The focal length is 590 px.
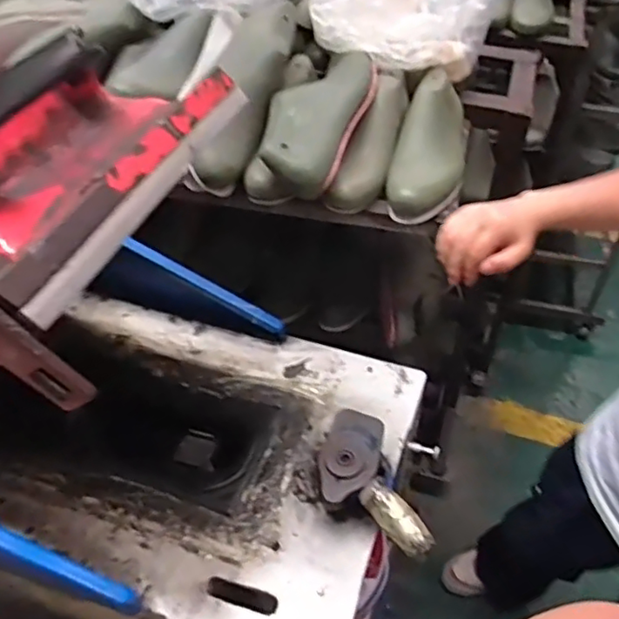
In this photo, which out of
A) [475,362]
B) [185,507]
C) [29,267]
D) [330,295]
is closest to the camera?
[29,267]

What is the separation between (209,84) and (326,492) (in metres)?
0.417

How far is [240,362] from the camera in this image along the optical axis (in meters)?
0.845

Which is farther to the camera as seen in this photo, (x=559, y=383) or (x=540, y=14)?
(x=559, y=383)

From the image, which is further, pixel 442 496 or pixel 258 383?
pixel 442 496

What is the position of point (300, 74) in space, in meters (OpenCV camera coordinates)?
(-0.010, -0.332, 0.845)

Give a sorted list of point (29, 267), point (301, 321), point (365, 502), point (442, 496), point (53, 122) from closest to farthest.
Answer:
point (29, 267) < point (53, 122) < point (365, 502) < point (301, 321) < point (442, 496)

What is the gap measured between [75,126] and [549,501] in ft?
2.616

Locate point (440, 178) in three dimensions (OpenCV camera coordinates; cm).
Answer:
(16.5, -16.5, 73.4)

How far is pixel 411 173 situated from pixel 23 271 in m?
0.492

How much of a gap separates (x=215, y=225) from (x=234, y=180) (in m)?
0.359

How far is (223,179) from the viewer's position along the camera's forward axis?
727 mm

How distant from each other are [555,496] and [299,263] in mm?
573

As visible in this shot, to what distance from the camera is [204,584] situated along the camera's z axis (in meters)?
0.642

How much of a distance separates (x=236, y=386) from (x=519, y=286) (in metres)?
1.369

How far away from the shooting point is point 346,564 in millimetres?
650

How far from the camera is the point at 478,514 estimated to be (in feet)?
5.041

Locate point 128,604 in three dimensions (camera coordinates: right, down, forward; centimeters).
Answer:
(-17.9, 29.5, 61.6)

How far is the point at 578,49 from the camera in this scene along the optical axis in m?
1.118

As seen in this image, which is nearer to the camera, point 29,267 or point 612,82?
point 29,267

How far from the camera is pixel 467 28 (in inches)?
35.48

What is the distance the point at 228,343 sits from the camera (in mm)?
869

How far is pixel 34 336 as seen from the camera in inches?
14.44
